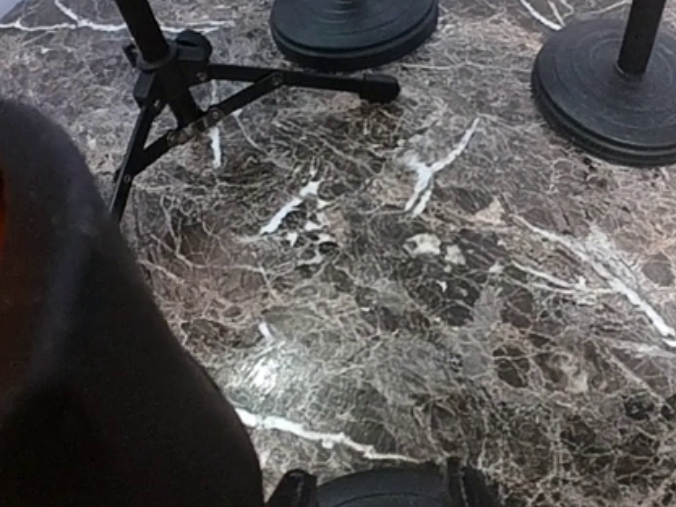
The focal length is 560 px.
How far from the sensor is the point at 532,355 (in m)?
0.220

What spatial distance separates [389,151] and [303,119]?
0.185ft

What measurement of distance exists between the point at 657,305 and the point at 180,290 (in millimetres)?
223

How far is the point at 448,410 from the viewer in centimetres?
21.6

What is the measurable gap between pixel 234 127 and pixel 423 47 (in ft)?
0.410

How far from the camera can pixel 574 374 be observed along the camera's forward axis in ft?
0.697

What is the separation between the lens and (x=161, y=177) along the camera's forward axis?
0.999 feet

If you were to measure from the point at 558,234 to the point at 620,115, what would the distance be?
0.074 meters

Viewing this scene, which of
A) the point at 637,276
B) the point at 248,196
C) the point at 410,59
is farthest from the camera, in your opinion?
the point at 410,59

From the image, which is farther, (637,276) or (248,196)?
(248,196)

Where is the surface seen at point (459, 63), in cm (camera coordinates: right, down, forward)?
(7.2, -11.2, 31.0)

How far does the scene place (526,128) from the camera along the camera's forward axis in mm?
279

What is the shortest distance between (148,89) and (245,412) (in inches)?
6.23

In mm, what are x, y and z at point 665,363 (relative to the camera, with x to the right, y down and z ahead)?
(138, 50, 205)

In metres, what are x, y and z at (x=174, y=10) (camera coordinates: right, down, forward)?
(-0.131, -0.187, 0.392)

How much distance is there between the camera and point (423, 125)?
0.291 m

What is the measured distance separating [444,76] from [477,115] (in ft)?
0.119

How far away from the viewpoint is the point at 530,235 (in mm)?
248

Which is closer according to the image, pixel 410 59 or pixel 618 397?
pixel 618 397

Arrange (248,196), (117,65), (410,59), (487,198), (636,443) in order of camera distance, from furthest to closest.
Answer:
(117,65) → (410,59) → (248,196) → (487,198) → (636,443)

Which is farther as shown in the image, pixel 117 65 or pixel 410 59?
pixel 117 65

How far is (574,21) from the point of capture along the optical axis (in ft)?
0.965

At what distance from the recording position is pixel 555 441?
0.201m
